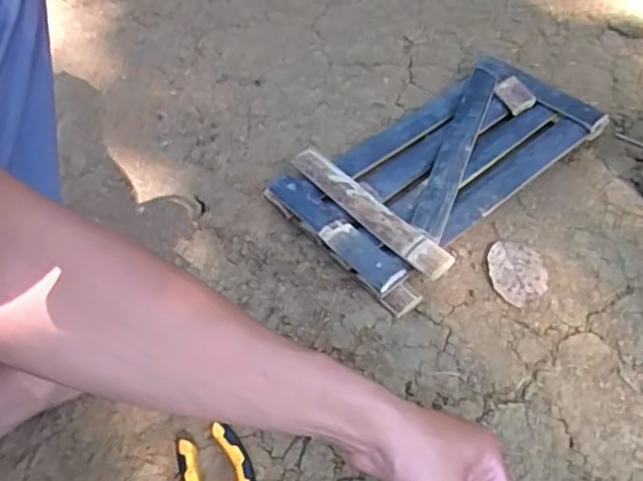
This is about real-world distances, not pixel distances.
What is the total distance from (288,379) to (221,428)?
0.527ft

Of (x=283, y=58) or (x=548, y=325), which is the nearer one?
(x=548, y=325)

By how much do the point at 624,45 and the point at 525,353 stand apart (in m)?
0.506

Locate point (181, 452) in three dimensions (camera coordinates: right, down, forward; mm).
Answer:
(-109, 171, 519)

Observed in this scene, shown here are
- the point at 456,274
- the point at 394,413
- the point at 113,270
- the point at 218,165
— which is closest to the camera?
the point at 113,270

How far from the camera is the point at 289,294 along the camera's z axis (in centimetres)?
65.1

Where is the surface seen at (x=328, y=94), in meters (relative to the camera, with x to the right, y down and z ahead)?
(0.013, -0.195, 0.837)

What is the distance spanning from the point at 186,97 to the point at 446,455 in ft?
2.105

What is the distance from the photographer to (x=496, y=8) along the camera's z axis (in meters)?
0.928

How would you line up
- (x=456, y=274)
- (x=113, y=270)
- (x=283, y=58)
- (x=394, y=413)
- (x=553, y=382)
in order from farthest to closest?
(x=283, y=58), (x=456, y=274), (x=553, y=382), (x=394, y=413), (x=113, y=270)

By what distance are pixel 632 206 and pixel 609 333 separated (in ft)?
0.561

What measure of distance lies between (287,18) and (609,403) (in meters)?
0.747

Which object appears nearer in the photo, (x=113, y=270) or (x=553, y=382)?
(x=113, y=270)

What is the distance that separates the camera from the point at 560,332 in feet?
1.848

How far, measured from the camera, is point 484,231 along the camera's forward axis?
0.649 metres

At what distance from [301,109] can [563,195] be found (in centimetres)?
35.3

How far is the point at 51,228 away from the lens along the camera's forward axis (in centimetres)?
34.7

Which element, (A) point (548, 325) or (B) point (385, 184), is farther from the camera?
(B) point (385, 184)

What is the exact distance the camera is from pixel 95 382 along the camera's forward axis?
36.2 cm

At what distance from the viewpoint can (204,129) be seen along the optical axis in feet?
2.741

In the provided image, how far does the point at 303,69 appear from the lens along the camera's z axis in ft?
2.884

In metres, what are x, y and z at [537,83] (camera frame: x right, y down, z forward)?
(0.266, -0.193, 0.737)

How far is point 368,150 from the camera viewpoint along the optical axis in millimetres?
724
